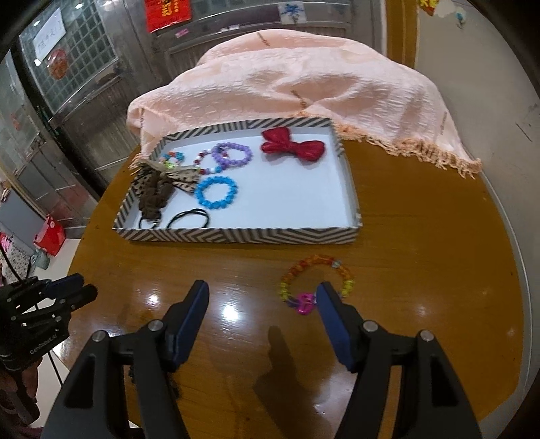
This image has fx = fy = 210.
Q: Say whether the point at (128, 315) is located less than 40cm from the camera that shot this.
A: yes
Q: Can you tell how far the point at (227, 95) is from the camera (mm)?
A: 350mm, roughly.
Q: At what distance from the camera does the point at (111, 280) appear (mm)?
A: Roughly 250mm from the viewpoint.
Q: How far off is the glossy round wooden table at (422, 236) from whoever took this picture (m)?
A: Around 0.207m.
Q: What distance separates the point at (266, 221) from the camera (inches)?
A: Approximately 10.1in.
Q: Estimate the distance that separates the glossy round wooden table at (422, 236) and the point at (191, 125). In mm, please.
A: About 498mm.
